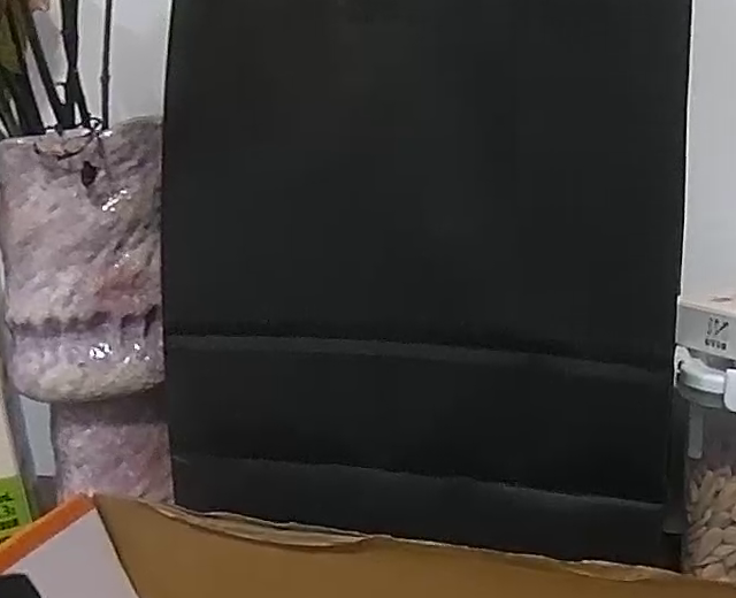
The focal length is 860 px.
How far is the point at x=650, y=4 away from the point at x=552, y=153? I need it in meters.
0.07 meters
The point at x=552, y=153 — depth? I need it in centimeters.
34 centimeters
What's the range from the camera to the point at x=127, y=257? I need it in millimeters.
447 millimeters
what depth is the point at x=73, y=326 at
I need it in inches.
17 inches
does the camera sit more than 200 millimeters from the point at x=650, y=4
yep
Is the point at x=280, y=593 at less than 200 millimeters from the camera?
nope
